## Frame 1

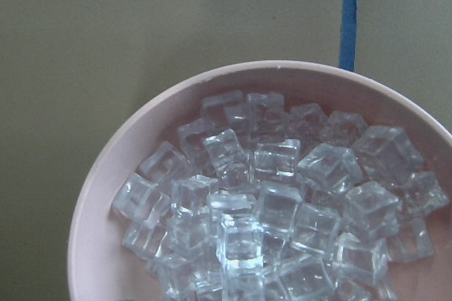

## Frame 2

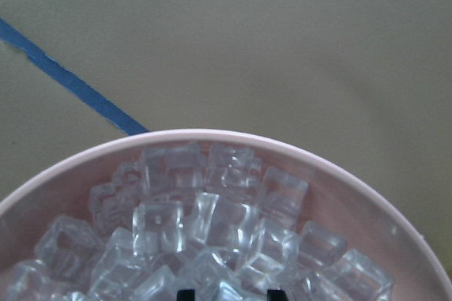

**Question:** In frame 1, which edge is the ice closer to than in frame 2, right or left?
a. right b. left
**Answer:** a. right

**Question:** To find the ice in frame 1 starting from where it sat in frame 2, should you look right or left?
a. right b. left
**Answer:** a. right

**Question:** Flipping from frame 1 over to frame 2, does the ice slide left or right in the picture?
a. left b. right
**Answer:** a. left

